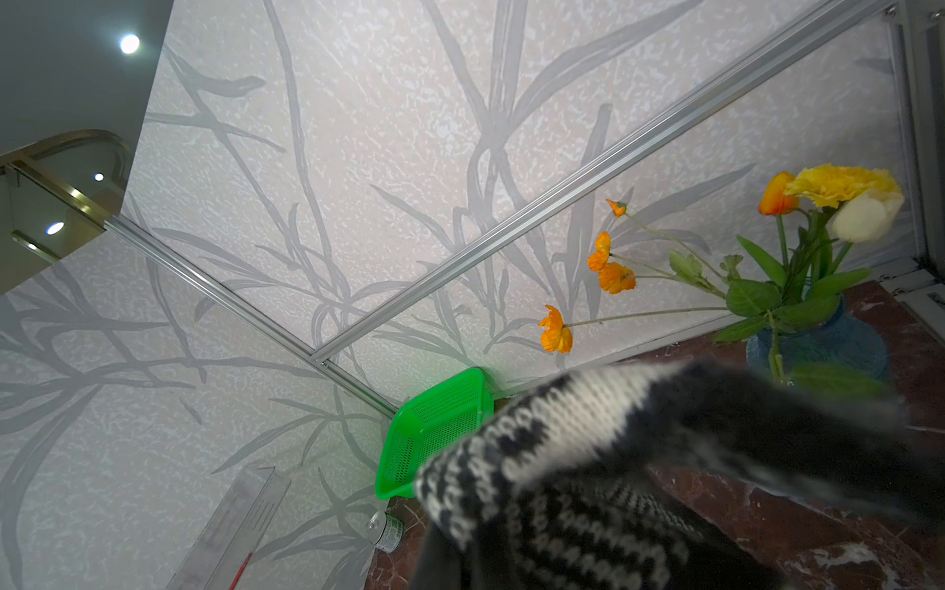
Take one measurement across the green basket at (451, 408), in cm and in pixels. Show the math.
Actual size ≈ 41.3 cm
Edge pixels: (375, 485), (483, 372)
Size in pixels = √((483 - 375)² + (485 - 372)²) = 156 px
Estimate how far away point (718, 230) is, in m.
0.55
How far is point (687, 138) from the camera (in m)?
0.47
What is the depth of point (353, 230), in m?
0.69
